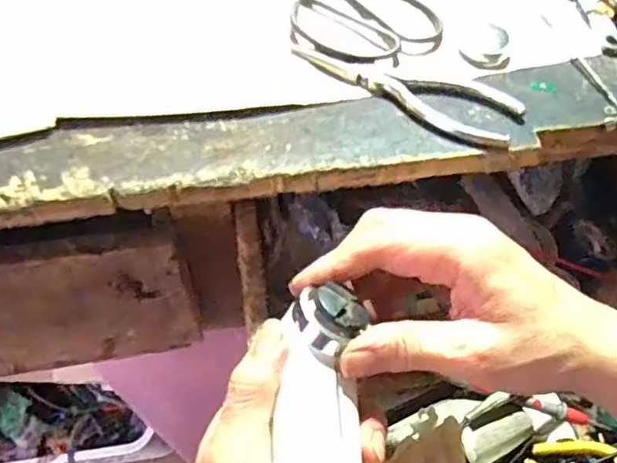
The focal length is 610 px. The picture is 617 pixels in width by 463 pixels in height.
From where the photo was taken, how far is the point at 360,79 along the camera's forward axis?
39.1cm

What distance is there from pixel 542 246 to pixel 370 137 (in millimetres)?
211

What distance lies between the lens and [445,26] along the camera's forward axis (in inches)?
17.10

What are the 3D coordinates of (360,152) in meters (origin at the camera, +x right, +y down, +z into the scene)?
(0.032, -0.046, 0.359)

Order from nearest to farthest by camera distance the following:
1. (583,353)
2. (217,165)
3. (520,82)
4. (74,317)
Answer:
1. (583,353)
2. (217,165)
3. (520,82)
4. (74,317)

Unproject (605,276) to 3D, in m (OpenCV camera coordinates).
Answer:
(0.247, 0.037, 0.481)

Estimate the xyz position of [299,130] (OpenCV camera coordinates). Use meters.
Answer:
(-0.004, -0.060, 0.371)

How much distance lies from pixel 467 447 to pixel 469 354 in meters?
0.154

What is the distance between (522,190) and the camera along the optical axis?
490 mm

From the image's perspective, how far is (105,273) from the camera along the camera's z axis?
0.422 metres

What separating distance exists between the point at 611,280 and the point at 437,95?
232 millimetres

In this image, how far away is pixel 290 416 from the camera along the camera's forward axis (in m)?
0.272

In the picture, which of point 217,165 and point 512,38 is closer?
point 217,165

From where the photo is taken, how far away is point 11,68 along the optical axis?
402 millimetres

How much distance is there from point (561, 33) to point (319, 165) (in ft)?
0.708

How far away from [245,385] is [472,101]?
0.751 feet

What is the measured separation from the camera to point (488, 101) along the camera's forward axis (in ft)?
1.237

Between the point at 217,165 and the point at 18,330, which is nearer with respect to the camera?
the point at 217,165

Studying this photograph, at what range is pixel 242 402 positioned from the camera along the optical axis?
0.267m

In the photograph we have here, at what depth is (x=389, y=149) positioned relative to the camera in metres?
0.360

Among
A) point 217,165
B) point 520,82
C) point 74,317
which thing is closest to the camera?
point 217,165

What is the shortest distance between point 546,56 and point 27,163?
33.4cm

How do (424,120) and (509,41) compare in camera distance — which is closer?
(424,120)
